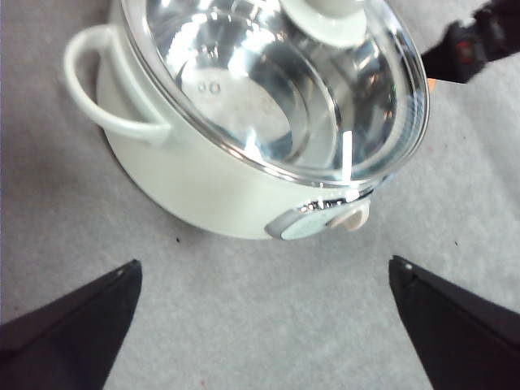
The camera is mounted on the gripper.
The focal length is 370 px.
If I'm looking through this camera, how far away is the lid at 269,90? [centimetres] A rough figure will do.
~40cm.
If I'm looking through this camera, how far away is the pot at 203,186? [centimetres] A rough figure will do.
~25cm.
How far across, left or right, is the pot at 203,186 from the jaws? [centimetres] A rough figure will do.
Left: 4cm.
